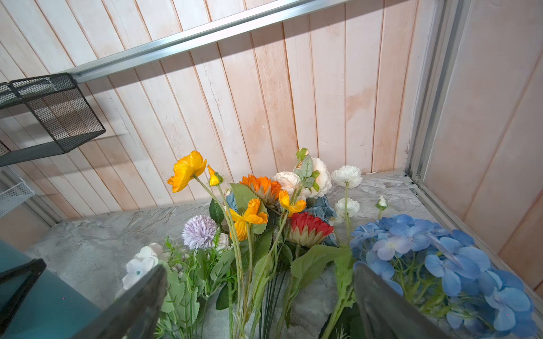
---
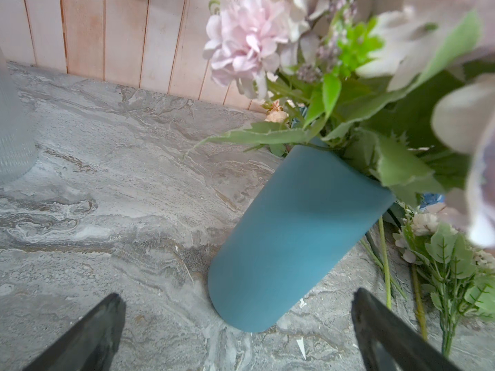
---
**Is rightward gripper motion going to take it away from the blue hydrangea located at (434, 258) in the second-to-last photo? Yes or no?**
No.

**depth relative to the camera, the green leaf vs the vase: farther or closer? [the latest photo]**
Closer.

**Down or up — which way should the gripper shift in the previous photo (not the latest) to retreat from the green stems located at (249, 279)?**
Up.

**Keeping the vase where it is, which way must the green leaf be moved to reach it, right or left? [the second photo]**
Left.

